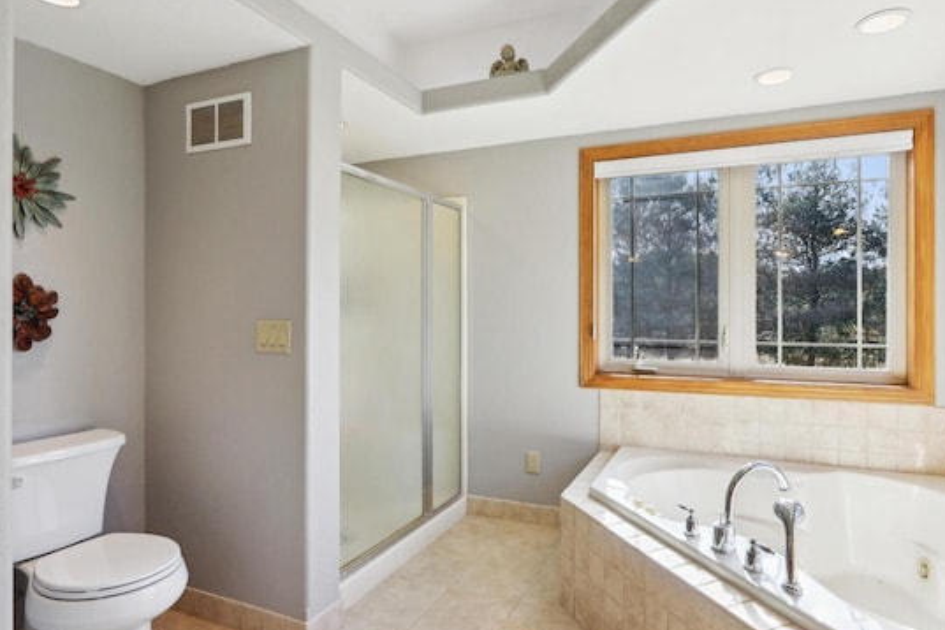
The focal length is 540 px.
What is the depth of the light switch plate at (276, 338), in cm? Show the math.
Edge pixels: (255, 336), (292, 336)
Physical span ≈ 13.5 cm
Apparent span = 292 − 255 = 37 px
Depth = focal length × physical span ÷ apparent span = 540 × 13.5 ÷ 37 = 197.0 cm
